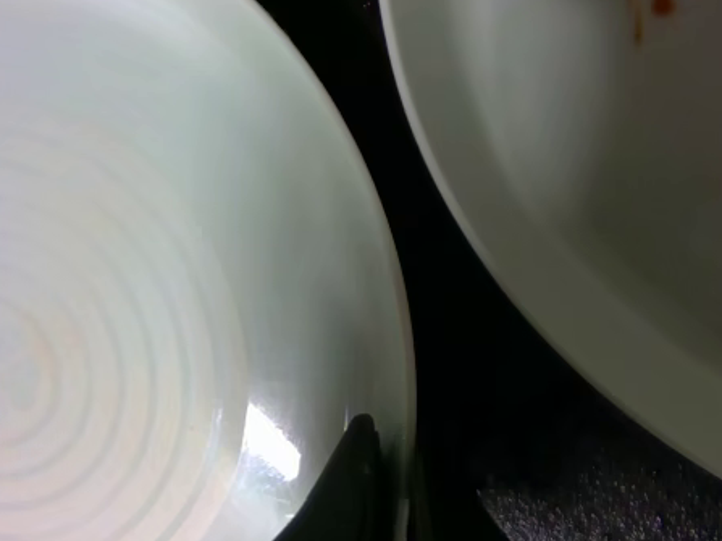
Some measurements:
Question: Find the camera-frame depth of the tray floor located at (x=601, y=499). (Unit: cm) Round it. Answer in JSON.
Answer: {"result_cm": 10}

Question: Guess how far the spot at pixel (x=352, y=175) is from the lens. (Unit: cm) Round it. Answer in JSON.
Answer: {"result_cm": 9}

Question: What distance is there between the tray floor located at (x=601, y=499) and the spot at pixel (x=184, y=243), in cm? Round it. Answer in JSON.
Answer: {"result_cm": 9}

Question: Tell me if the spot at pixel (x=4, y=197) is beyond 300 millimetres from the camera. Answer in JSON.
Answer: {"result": false}

